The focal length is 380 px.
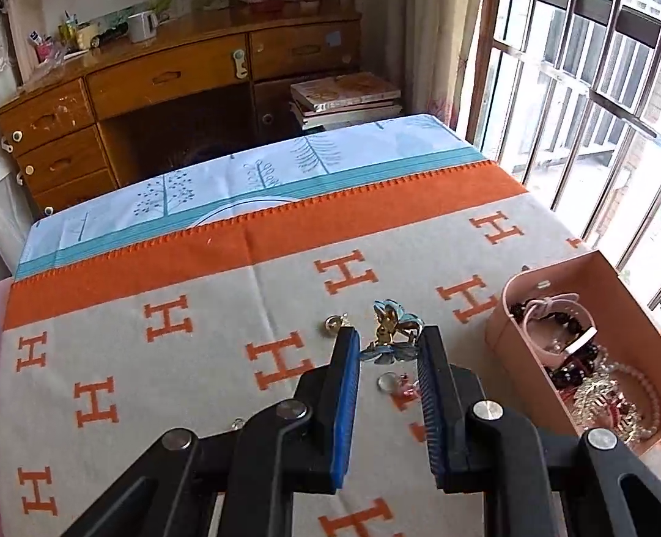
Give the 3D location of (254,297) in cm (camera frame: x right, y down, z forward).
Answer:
(-6.9, 2.6, 33.5)

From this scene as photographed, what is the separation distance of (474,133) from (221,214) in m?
0.86

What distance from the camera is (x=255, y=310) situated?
327mm

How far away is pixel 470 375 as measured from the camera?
0.299ft

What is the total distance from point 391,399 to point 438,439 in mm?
201

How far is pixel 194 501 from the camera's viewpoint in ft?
0.20

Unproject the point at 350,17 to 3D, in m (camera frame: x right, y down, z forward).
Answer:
(0.035, -0.740, 0.935)

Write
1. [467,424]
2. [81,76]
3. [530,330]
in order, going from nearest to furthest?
[467,424] < [530,330] < [81,76]

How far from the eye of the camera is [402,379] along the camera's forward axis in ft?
0.89

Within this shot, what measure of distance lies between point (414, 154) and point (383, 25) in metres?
0.70

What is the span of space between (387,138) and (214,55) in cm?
69.8

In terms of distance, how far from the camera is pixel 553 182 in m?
0.81

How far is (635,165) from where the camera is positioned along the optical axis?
1.747 feet

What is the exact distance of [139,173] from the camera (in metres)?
1.21

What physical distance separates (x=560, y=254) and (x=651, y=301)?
0.47m

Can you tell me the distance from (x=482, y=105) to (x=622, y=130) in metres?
0.44

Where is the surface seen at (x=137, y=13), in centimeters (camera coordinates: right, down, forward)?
(-81.0, -97.1, 108.6)

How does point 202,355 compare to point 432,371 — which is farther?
point 202,355

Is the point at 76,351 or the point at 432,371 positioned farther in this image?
the point at 76,351

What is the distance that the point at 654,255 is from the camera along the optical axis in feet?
1.78

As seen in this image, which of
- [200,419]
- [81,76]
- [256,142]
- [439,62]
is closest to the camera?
[200,419]

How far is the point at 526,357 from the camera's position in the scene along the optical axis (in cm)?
23.5

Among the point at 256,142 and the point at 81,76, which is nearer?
the point at 81,76
